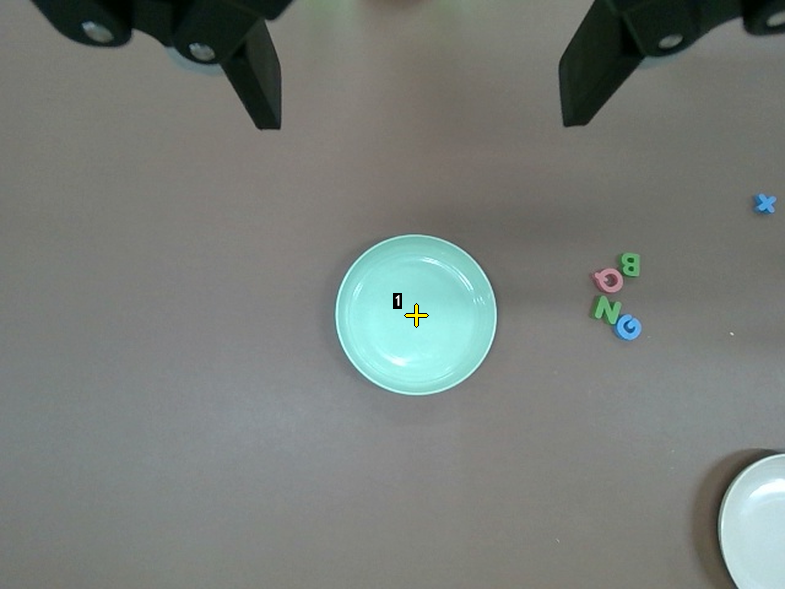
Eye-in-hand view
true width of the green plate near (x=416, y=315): 19.8cm
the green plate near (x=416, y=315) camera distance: 60.5cm
